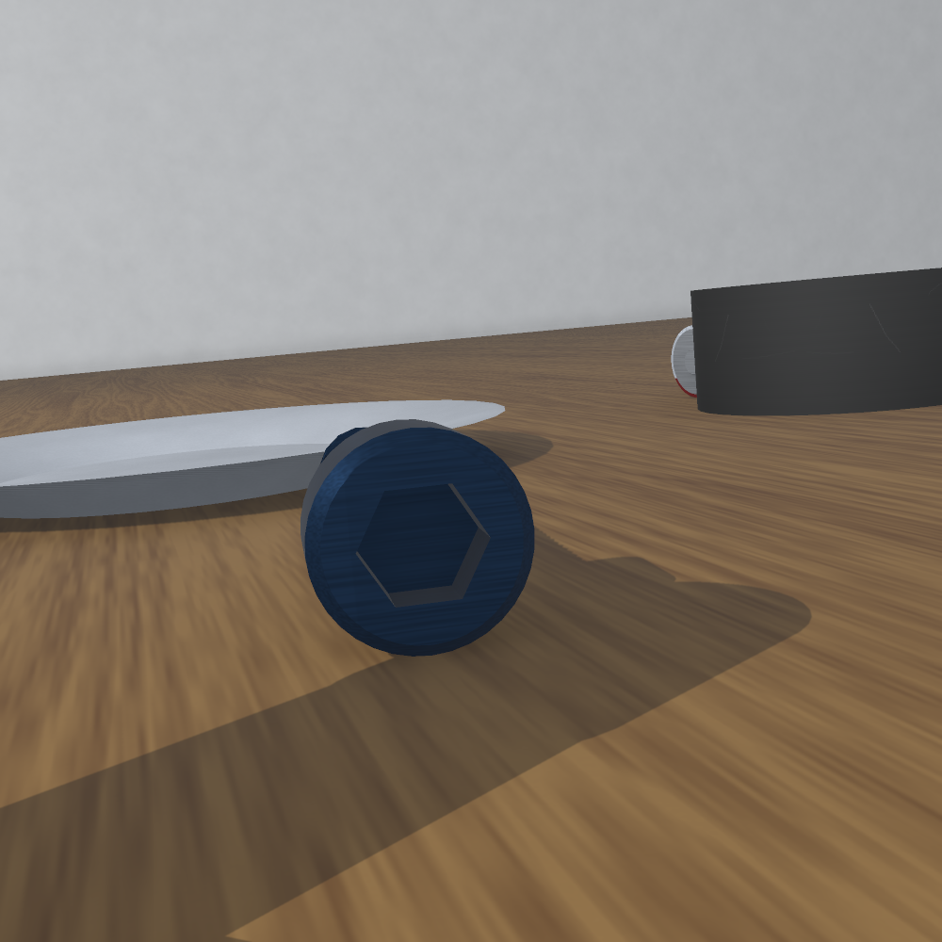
Relative to the camera, the bolt at (415, 537) sits at a depth of sixteen centimetres.
Between the plate at (188, 451) and the spot at (599, 812), the one lying at greater depth is the plate at (188, 451).
In this image, the depth of the spot at (787, 624) is roughly sixteen centimetres.
The distance of the bolt at (415, 537) from the plate at (188, 451) is about thirty centimetres.
Between the spot at (257, 183) and the spot at (771, 410), the one that comes first in depth is the spot at (771, 410).
Ranking the spot at (300, 916) and the spot at (74, 660) by depth, the farther comes out as the spot at (74, 660).
The actual distance between the spot at (787, 624) and the spot at (599, 812) is close to six centimetres.
The photo places the spot at (163, 584) at a depth of twenty-two centimetres.
